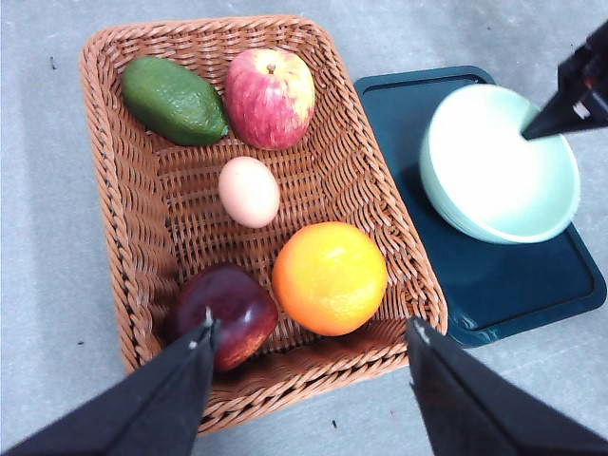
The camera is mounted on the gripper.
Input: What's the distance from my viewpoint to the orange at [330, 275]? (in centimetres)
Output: approx. 27.2 centimetres
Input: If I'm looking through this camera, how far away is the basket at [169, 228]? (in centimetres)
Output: approx. 32.7 centimetres
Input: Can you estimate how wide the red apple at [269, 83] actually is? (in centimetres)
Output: approx. 6.7 centimetres
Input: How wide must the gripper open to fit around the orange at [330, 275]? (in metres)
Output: approx. 0.073 metres
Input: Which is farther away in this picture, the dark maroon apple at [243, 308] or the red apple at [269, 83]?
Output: the red apple
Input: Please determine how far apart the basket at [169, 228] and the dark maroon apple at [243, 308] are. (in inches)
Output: approx. 4.3 inches
